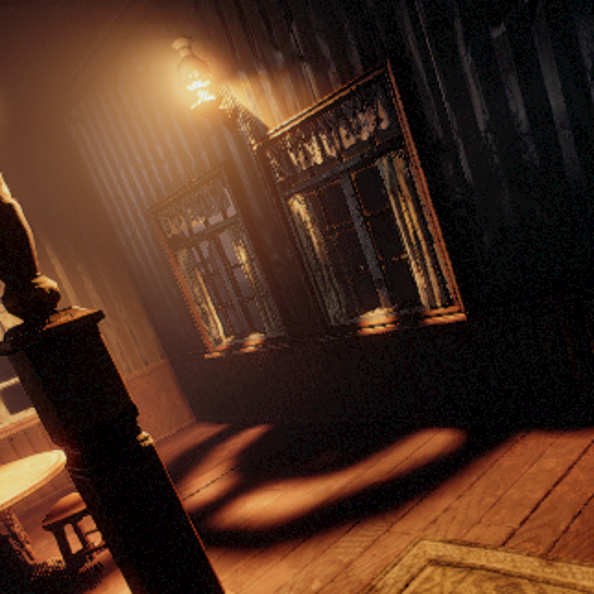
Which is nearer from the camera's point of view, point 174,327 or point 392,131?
point 174,327

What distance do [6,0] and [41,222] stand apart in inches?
99.5

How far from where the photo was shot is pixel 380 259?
14.6 ft

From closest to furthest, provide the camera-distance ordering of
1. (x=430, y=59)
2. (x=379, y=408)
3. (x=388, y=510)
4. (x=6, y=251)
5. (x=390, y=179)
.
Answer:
(x=6, y=251)
(x=388, y=510)
(x=430, y=59)
(x=390, y=179)
(x=379, y=408)

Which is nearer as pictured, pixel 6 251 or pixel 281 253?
pixel 6 251

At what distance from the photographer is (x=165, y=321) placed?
7360mm

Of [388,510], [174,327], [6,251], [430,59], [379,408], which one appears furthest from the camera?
[174,327]

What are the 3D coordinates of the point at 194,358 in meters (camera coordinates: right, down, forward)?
(-1.15, 0.76, 7.05)

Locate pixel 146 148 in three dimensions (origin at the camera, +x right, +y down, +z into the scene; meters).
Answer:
(-1.41, -1.39, 6.29)

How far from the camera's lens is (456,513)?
3.00m

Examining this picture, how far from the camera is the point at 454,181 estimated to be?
3.70m

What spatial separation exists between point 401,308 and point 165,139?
2972 mm

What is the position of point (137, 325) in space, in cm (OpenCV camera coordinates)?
(-187, 40, 745)

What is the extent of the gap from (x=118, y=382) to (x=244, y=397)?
158 inches

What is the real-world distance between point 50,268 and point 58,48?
2.21 metres

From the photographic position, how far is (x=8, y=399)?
25.6 metres

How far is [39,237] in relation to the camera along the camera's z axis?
7.01m

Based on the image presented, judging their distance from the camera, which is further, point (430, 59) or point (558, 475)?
point (430, 59)

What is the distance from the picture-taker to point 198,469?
5558 millimetres

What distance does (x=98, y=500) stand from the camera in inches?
97.3

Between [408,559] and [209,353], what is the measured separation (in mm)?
4237

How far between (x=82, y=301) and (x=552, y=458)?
5.60 meters

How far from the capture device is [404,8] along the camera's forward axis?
3.63 metres
